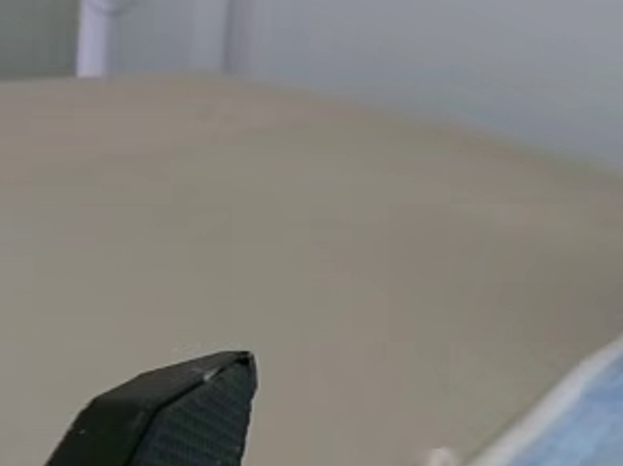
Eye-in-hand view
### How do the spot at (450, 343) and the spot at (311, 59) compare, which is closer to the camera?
That would be the spot at (450, 343).

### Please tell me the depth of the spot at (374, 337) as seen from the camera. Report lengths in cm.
The camera is 30.4 cm from the spot at (374, 337).

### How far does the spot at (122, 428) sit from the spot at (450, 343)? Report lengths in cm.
Straight line: 24.0 cm.

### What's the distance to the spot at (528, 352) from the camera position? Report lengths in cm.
The depth is 30.5 cm.

